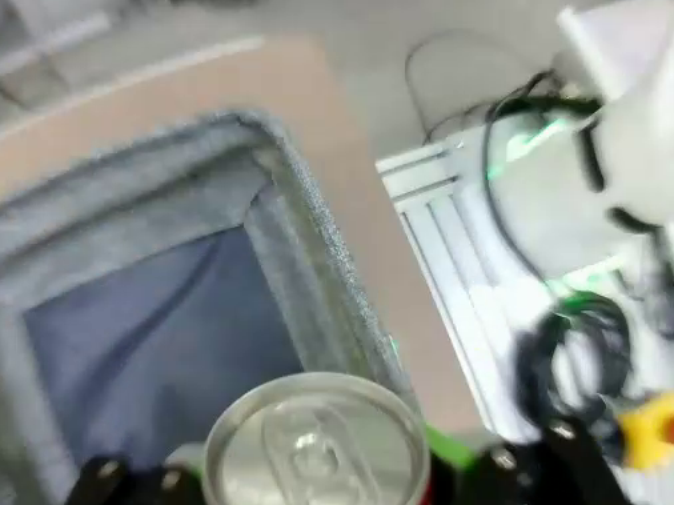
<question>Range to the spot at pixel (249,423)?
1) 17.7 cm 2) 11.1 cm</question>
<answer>2)</answer>
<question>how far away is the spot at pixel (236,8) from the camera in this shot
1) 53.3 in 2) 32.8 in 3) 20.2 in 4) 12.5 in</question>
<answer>1)</answer>
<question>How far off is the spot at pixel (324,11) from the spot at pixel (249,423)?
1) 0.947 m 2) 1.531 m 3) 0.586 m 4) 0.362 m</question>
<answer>2)</answer>
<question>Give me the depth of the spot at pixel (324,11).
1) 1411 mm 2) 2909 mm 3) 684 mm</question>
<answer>1)</answer>
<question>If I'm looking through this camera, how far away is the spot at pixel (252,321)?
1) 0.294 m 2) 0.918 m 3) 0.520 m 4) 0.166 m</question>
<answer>1)</answer>
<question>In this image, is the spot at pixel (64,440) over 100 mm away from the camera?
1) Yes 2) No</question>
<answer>1)</answer>
